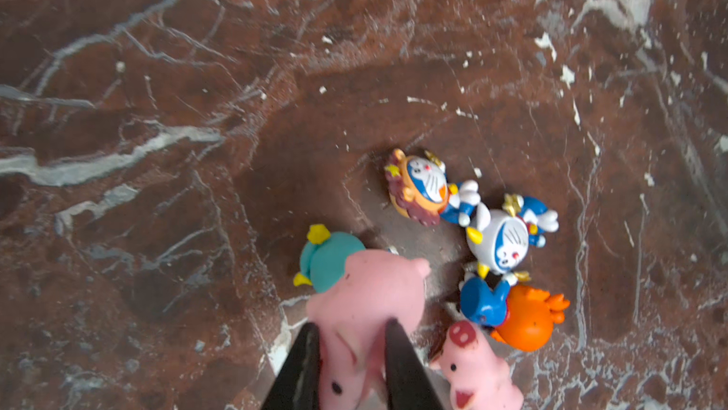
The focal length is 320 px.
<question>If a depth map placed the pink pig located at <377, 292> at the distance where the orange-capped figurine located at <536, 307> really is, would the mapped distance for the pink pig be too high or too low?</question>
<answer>too high</answer>
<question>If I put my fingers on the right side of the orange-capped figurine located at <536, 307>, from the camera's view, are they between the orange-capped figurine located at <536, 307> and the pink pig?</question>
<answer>no</answer>
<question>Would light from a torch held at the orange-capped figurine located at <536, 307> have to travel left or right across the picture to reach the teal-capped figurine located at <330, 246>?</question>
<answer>left</answer>
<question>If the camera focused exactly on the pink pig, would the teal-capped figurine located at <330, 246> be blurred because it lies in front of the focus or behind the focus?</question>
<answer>behind the focus</answer>
